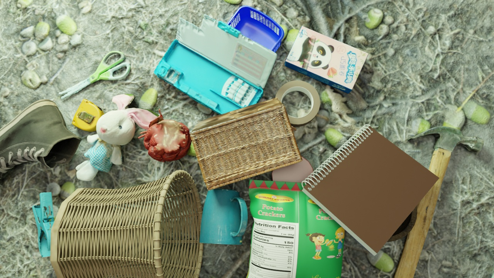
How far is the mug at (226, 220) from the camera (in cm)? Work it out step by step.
Edges: (223, 189), (223, 244)
Physical size ≈ 10.8 cm
Size in pixels = 244 - 189 = 55 px
Focal length ≈ 350 px
Depth = focal length * physical size / size in pixels = 350 * 10.8 / 55 = 68.7 cm
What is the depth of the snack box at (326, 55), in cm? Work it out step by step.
Edges: (292, 45), (359, 75)
Physical size ≈ 15.6 cm
Size in pixels = sqrt((359 - 292)^2 + (75 - 45)^2) = 73 px
Depth = focal length * physical size / size in pixels = 350 * 15.6 / 73 = 74.8 cm
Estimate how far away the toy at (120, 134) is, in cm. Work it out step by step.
Edges: (134, 97), (76, 175)
Physical size ≈ 19.8 cm
Size in pixels = sqrt((134 - 76)^2 + (175 - 97)^2) = 97 px
Depth = focal length * physical size / size in pixels = 350 * 19.8 / 97 = 71.4 cm
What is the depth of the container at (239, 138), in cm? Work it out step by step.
Edges: (197, 158), (292, 128)
Physical size ≈ 19.3 cm
Size in pixels = sqrt((292 - 197)^2 + (158 - 128)^2) = 100 px
Depth = focal length * physical size / size in pixels = 350 * 19.3 / 100 = 67.5 cm
